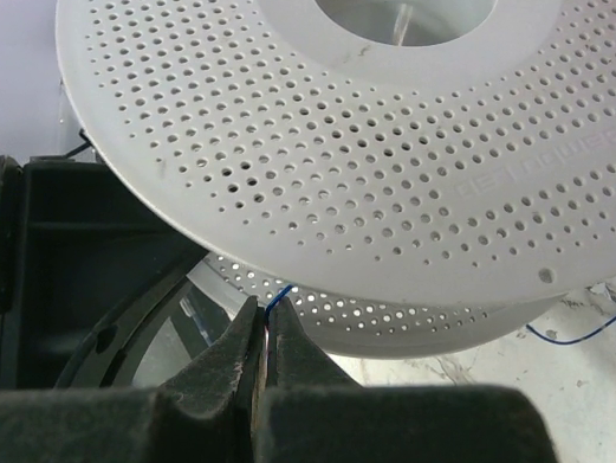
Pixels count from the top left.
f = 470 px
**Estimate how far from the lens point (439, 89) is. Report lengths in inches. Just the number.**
4.4

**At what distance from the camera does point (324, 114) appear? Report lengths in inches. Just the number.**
4.3

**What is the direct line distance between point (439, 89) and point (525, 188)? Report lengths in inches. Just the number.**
1.2

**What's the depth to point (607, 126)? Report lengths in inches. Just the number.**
4.2

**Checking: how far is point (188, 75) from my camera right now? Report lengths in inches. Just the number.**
4.6

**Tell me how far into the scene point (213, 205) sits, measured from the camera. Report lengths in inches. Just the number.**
4.0

